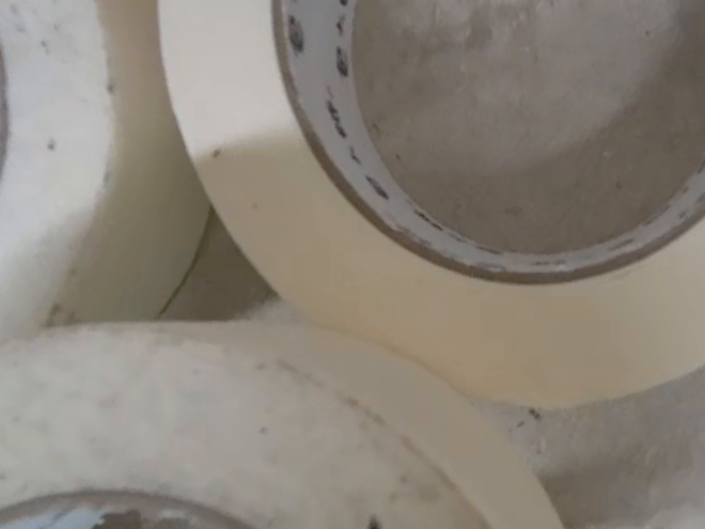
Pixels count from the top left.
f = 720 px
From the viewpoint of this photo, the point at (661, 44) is 13.3 cm away.
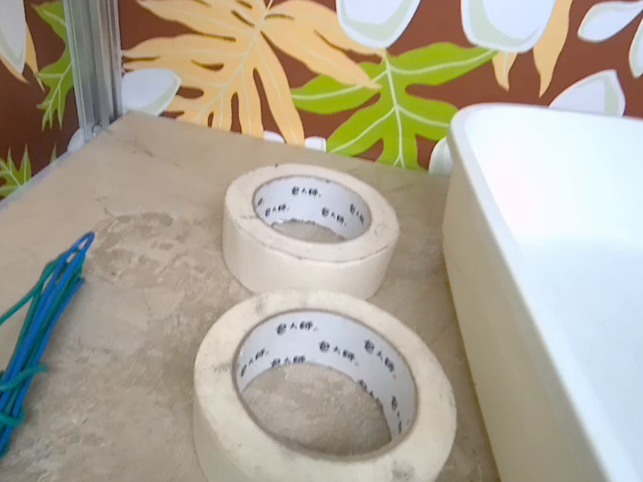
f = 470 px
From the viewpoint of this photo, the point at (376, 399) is 24.2 cm away.
